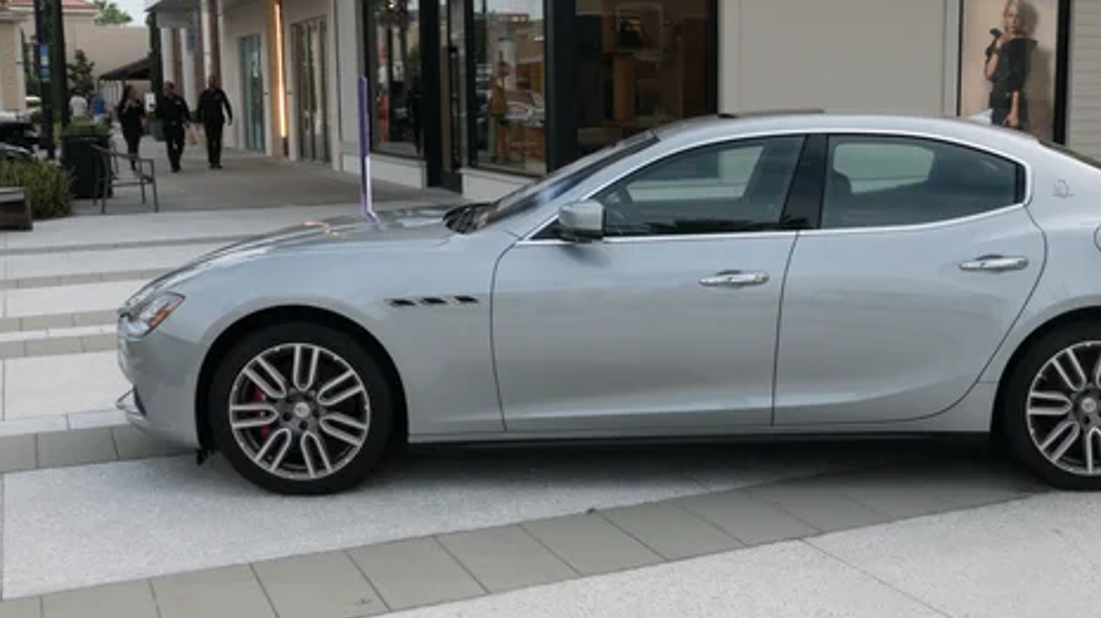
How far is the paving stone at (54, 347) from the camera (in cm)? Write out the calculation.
Endpoints: (23, 350), (87, 346)
True size ≈ 41.4 cm
Size in the image = √((87 − 23)² + (350 − 346)²) = 64 px
Focal length ≈ 1080 px
Depth = focal length × true size ÷ size in the image = 1080 × 41.4 ÷ 64 = 698.6 cm
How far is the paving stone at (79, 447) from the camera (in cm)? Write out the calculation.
Endpoints: (36, 452), (117, 444)
True size ≈ 38.3 cm
Size in the image = √((117 − 36)² + (452 − 444)²) = 81 px
Depth = focal length × true size ÷ size in the image = 1080 × 38.3 ÷ 81 = 510.7 cm
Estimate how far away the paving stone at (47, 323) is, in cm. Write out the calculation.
Endpoints: (14, 324), (74, 319)
True size ≈ 42.5 cm
Size in the image = √((74 − 14)² + (324 − 319)²) = 60 px
Depth = focal length × true size ÷ size in the image = 1080 × 42.5 ÷ 60 = 765.0 cm
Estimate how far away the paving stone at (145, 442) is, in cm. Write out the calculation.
Endpoints: (115, 454), (190, 450)
True size ≈ 35.2 cm
Size in the image = √((190 − 115)² + (454 − 450)²) = 75 px
Depth = focal length × true size ÷ size in the image = 1080 × 35.2 ÷ 75 = 506.9 cm
